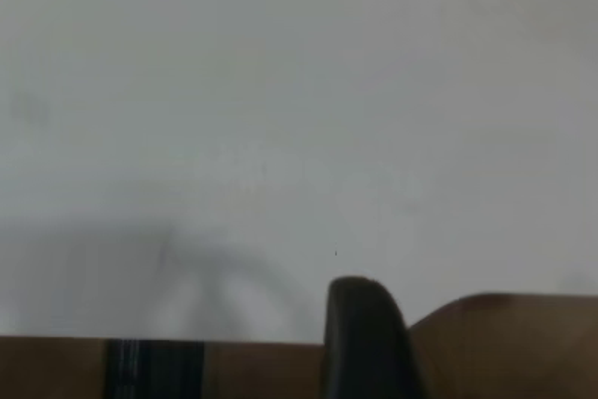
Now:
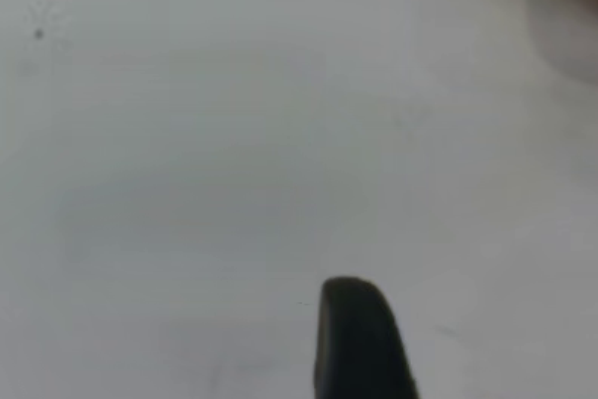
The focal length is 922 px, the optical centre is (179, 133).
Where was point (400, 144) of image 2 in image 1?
out of view
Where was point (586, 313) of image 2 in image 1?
[553, 197]
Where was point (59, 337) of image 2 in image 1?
[2, 193]
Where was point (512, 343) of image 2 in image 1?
[472, 224]
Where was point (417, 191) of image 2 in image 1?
[400, 52]
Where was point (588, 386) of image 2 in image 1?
[539, 271]
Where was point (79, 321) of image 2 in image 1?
[23, 176]
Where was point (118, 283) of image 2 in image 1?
[67, 137]
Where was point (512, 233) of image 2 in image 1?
[493, 106]
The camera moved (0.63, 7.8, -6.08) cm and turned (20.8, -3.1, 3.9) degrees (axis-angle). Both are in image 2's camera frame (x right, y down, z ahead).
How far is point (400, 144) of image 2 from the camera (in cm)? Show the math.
Same point in image 1: out of view, so can't triangulate
Depth by eye ≈ 47.5 cm
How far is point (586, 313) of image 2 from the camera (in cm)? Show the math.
Same point in image 1: (553, 197)
Lens distortion: small
With the camera's turn undone = (553, 197) rotated by (-20.8, 3.1, -3.9) degrees = (668, 533)
Shift in y = 533 - 313 = 220 px
Pixels from centre = 533 - 133 = 400 px
Depth = (focal length · move down - pixels from centre · move ahead) / shift = (922 · 7.8 - 400 · (-6.08)) / 220 = (7191.6 - (-2432)) / 220 = 9623.6 / 220 = 43.7 cm
